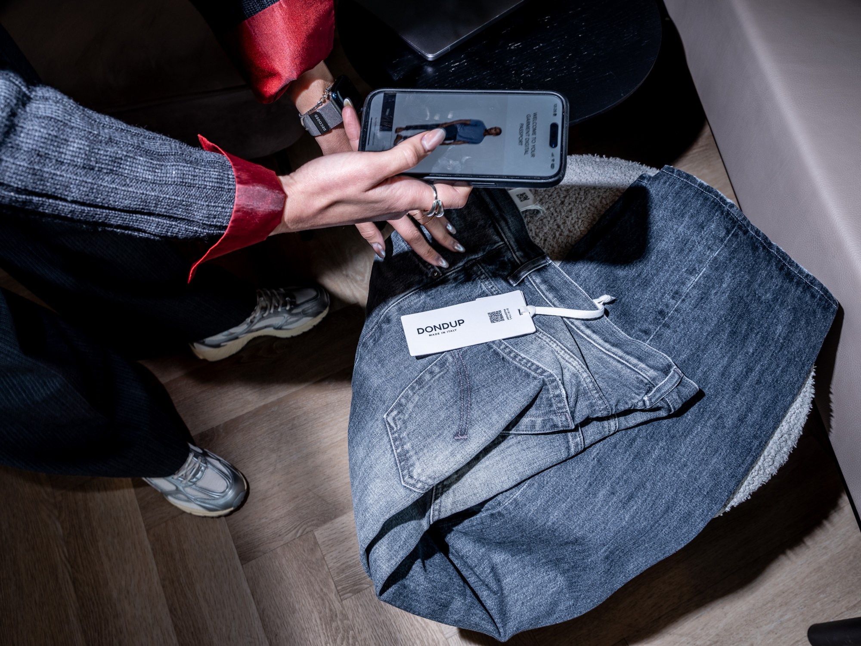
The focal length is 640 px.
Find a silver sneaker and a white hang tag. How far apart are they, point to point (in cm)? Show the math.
Silver sneaker: pixel (268, 319), depth ≈ 84.7 cm
White hang tag: pixel (481, 322), depth ≈ 56.3 cm
Offset in the image plane ≈ 26.0 cm
Depth offset = 84.7 - 56.3 = 28.4 cm
Straight-line distance = √(offset in the image plane² + depth offset²) = √(26.0² + 28.4²) = 38.5 cm
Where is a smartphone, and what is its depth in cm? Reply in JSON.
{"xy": [474, 132], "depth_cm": 53.9}
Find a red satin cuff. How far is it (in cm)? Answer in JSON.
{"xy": [247, 206], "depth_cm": 46.2}
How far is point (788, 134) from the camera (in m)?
0.570
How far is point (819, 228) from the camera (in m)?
0.545
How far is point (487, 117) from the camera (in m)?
0.542
